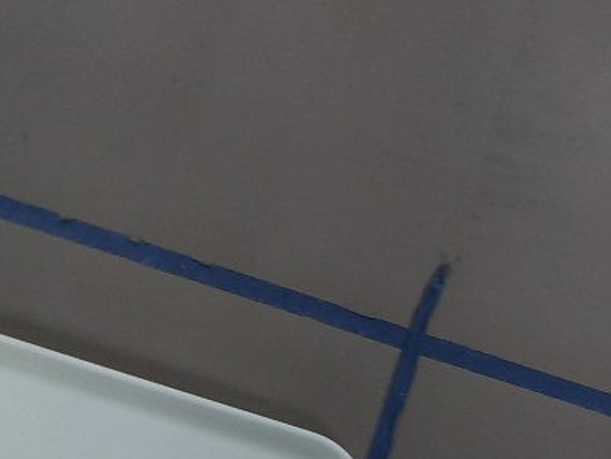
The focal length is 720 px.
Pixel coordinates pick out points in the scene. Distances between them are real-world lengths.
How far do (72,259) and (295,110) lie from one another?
121 mm

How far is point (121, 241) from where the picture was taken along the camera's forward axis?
32.7 cm

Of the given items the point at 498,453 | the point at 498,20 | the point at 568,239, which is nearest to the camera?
the point at 498,453

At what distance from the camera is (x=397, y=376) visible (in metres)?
0.318

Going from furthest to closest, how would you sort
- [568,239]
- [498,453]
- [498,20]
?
[498,20] > [568,239] > [498,453]

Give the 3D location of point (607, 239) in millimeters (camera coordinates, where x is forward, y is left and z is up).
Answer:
(336, -144, -4)

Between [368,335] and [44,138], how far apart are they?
0.556 ft

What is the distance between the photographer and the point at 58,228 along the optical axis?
328 millimetres

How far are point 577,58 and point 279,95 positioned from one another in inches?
5.87

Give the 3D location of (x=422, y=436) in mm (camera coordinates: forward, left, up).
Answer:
(312, -52, -92)

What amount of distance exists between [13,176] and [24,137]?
1.8 centimetres

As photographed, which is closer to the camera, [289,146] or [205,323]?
[205,323]

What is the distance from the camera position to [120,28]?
351mm

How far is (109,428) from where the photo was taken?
1.000 ft

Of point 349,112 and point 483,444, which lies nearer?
point 483,444

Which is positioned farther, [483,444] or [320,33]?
[320,33]

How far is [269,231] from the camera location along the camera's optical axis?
0.331m

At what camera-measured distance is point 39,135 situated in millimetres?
337

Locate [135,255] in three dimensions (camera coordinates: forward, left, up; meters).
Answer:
(0.326, 0.075, -0.012)

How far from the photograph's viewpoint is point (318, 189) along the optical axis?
0.336m

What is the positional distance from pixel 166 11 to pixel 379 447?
224 mm

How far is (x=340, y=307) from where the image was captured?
0.324 metres
